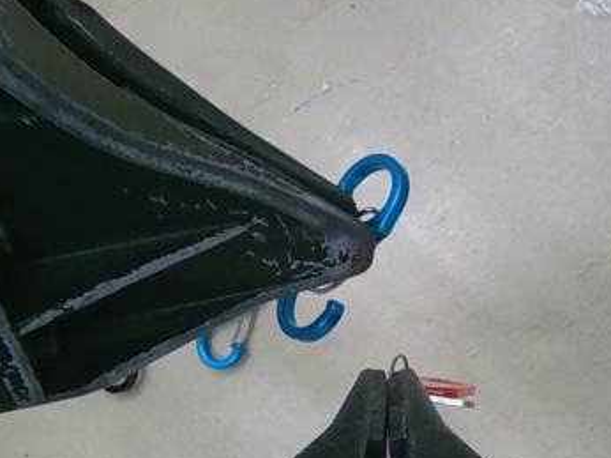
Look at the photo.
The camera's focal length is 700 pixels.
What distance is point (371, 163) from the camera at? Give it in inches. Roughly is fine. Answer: Maybe 7 in.
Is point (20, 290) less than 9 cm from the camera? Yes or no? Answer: No
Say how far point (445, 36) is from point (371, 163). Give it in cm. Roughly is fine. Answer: It's about 13 cm.
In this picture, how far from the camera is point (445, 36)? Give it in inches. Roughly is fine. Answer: Depth: 11 in.
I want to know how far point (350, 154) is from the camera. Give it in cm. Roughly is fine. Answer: Roughly 29 cm from the viewpoint.
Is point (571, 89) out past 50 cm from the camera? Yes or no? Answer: No
